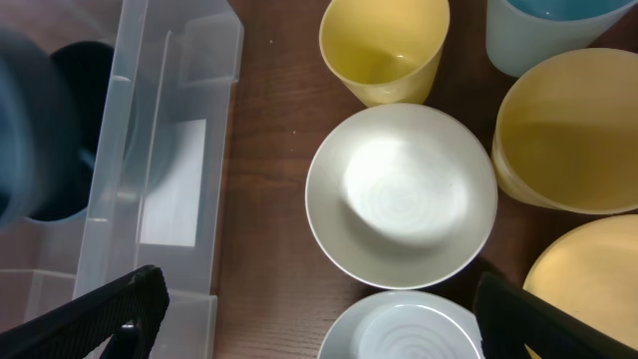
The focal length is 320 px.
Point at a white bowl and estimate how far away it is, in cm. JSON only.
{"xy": [402, 182], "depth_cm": 24.7}
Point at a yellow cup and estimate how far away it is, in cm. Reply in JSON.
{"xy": [382, 35], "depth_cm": 24.2}
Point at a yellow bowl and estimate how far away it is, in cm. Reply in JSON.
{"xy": [583, 273], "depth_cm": 20.0}
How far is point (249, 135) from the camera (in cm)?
30.4
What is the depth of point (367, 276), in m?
0.205
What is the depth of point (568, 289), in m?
0.202
